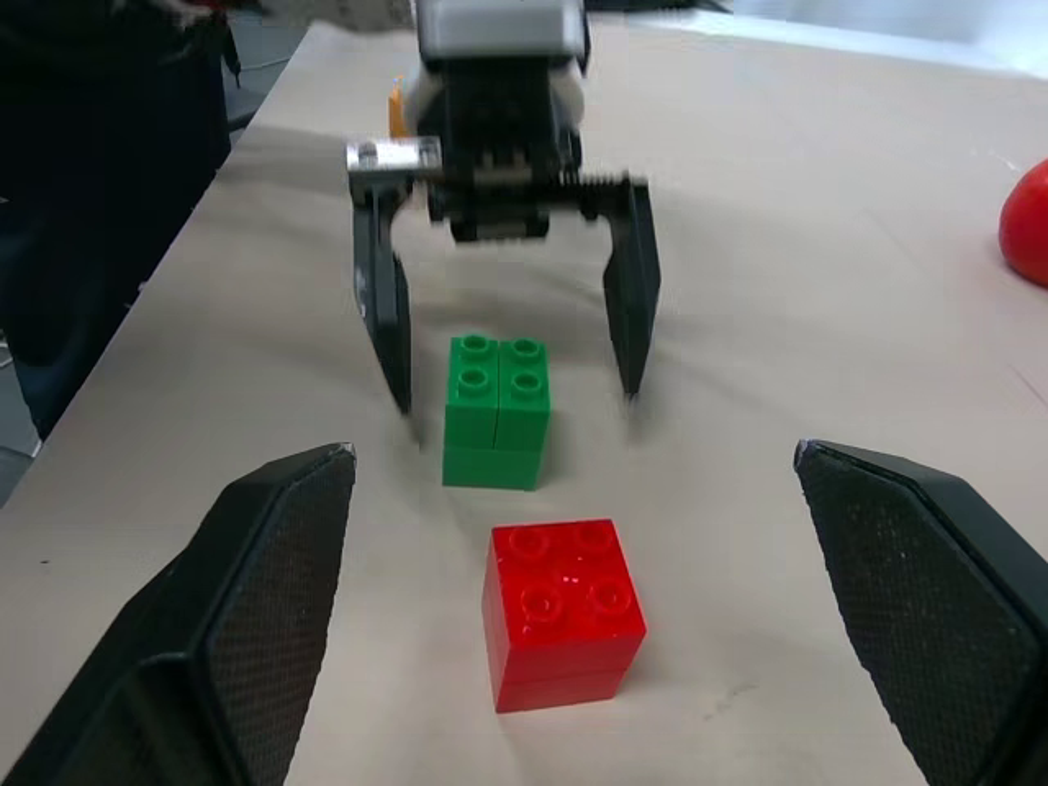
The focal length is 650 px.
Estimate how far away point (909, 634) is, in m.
0.07
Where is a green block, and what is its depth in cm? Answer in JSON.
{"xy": [521, 426], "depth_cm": 19.6}
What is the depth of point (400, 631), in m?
0.17
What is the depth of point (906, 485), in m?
0.08
